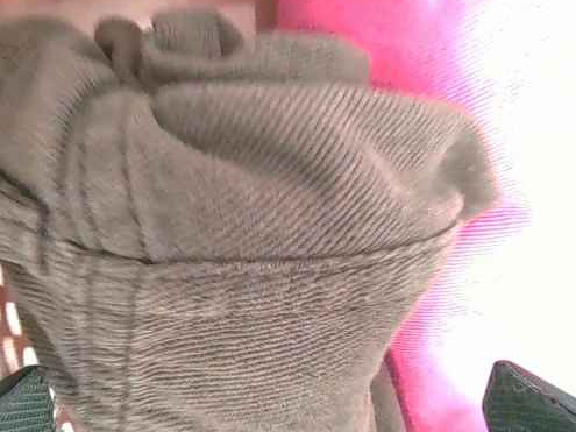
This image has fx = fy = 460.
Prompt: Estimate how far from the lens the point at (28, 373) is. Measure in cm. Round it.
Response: Around 8 cm.

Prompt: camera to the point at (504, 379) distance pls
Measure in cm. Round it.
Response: Approximately 9 cm.

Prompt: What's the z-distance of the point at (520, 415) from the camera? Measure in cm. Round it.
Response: Roughly 8 cm.

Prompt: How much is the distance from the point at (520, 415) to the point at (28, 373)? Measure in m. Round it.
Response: Approximately 0.09 m.

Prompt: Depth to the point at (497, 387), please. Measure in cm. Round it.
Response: It's about 9 cm away.

